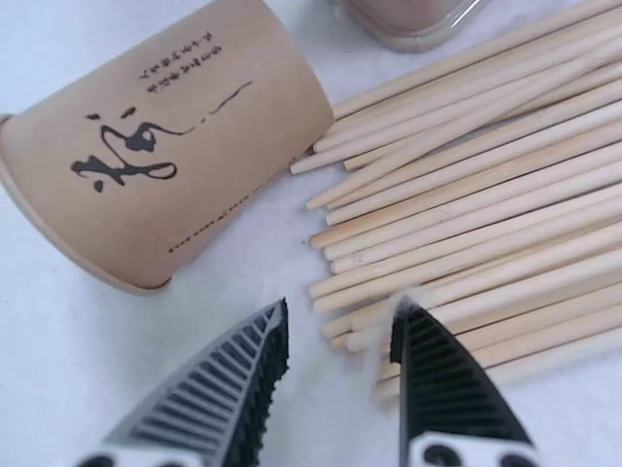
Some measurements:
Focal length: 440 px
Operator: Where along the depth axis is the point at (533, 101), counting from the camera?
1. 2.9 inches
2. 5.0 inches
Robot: 2
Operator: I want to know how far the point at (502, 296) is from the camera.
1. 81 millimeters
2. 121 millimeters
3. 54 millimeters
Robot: 2
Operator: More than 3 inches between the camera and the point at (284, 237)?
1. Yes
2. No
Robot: 1
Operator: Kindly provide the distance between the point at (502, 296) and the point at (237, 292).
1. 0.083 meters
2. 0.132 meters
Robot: 1
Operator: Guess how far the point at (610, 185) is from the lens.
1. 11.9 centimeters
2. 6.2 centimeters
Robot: 1
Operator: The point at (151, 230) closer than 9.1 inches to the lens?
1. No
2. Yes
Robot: 2
